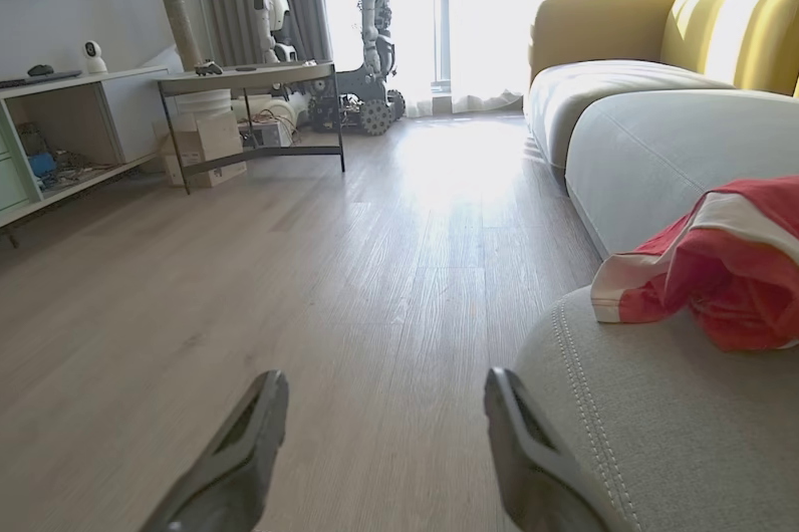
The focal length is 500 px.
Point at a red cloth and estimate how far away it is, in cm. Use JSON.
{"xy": [786, 271], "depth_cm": 26.5}
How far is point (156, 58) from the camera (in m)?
2.778
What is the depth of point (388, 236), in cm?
159.7
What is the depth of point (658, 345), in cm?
36.3
